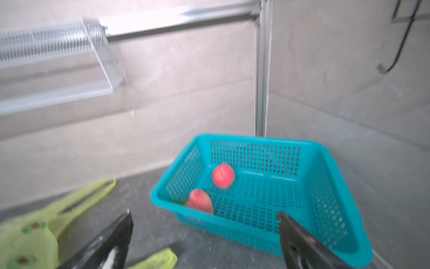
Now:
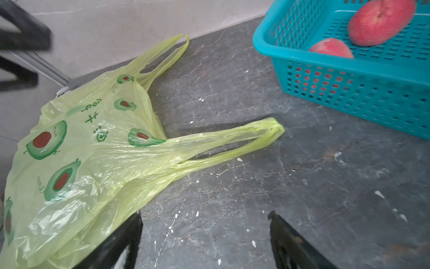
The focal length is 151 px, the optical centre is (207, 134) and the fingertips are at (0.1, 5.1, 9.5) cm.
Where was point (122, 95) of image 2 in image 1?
[23, 248]
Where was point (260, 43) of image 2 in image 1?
[154, 198]
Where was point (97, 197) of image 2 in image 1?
out of view
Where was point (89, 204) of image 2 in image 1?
out of view
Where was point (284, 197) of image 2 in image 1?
out of view
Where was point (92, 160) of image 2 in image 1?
out of view
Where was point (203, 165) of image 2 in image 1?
out of view
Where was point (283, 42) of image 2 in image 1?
[173, 193]
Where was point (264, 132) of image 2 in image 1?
[163, 263]
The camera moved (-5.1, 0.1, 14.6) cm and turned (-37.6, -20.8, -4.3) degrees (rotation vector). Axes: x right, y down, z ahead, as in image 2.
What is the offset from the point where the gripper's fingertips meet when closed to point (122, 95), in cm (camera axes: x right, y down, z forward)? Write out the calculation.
Same point in image 1: (23, 248)
Lens distortion: small, but non-square pixels can throw off triangulation
Depth: about 26.2 cm
Right of the camera: about -14.7 cm
Down from the camera: about -6.4 cm
Offset = (right, down, depth) - fingertips = (-14.7, -6.4, 26.2) - (0.1, 5.1, 9.5) = (-14.8, -11.5, 16.7) cm
Between the fingers? no
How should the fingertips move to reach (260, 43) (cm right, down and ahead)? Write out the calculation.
Same point in image 1: (154, 198)
Lens distortion: small, but non-square pixels can throw off triangulation
Depth: about 18.2 cm
Right of the camera: about 6.4 cm
Down from the camera: about -10.3 cm
Offset = (right, down, depth) - fingertips = (6.4, -10.3, 18.2) - (0.1, 5.1, 9.5) = (6.3, -15.4, 8.7) cm
Between the fingers? no
